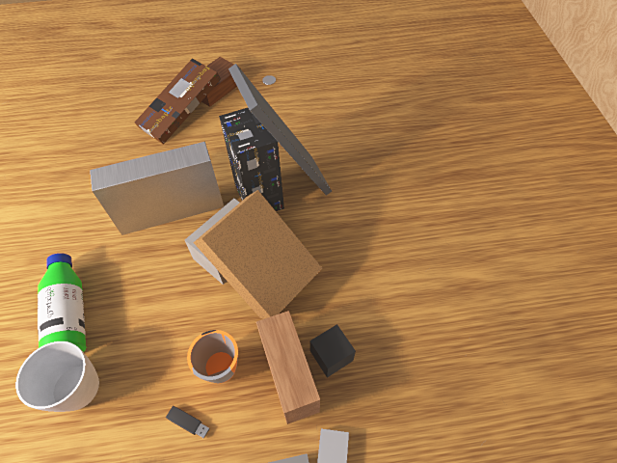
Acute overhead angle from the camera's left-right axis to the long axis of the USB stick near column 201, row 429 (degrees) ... 27°
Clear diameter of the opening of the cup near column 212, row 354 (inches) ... 2 in
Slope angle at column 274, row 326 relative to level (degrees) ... 0°
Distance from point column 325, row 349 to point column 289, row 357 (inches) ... 2 in
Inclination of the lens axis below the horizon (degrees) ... 57°
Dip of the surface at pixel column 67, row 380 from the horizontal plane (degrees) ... 0°
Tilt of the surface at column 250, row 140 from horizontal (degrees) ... 0°
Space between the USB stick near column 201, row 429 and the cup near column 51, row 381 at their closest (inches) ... 4 in
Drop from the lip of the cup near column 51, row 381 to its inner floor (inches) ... 2 in
